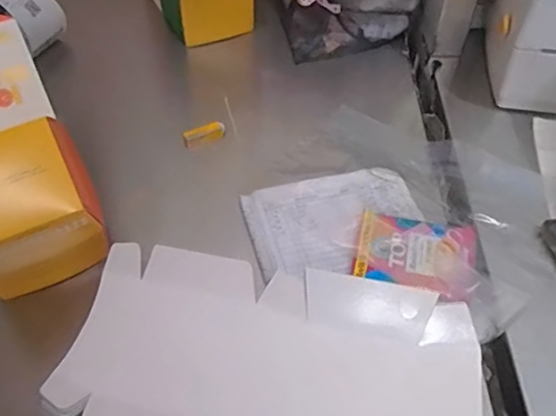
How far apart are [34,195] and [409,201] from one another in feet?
1.193

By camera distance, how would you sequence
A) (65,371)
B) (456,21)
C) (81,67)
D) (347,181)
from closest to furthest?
1. (65,371)
2. (347,181)
3. (456,21)
4. (81,67)

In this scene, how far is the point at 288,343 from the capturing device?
0.458 m

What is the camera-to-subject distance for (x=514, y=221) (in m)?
0.530

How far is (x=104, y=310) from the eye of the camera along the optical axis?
0.465 meters

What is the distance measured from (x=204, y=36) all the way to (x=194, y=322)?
1.482 ft

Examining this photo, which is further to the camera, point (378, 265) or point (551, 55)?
point (551, 55)

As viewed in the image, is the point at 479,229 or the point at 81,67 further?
the point at 81,67

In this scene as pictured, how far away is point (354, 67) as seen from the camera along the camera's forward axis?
0.832 m

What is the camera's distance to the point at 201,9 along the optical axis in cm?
72.2

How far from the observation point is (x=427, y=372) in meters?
0.437

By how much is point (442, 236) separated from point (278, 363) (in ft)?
0.644

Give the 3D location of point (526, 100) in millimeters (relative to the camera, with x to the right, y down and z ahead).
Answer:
(267, -117, 613)

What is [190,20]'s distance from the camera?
2.408 feet

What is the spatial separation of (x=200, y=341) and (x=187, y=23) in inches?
18.33

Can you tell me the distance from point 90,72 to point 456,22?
21.16 inches

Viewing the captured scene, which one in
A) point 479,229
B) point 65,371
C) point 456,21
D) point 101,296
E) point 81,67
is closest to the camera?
point 65,371

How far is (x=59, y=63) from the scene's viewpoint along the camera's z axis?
79.5cm

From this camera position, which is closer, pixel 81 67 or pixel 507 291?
pixel 507 291

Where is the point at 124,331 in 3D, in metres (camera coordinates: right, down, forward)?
(-0.132, 0.107, 0.459)

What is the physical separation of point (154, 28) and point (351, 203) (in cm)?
55.1

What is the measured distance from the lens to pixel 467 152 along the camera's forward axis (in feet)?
1.968

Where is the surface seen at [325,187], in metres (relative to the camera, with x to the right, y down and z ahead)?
(0.049, -0.022, 0.577)
